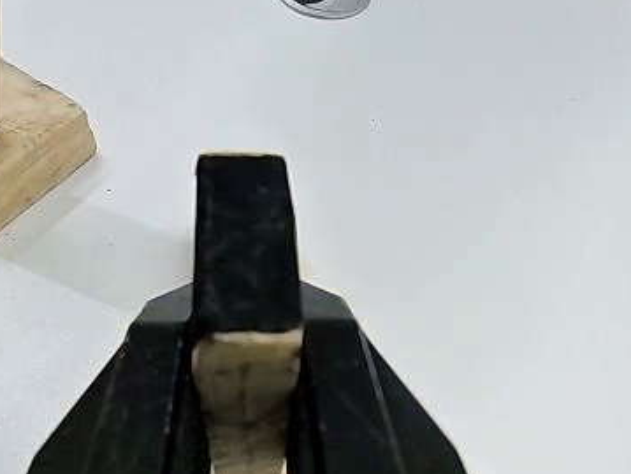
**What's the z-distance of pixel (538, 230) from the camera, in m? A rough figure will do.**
About 0.24 m from the camera.

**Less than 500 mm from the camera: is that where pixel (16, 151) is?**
yes

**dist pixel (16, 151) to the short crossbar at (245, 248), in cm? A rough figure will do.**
Looks like 16 cm.

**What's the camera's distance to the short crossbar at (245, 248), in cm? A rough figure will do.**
7 cm or so.

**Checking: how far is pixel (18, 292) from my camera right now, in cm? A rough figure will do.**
The depth is 18 cm.

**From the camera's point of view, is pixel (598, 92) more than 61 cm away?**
no

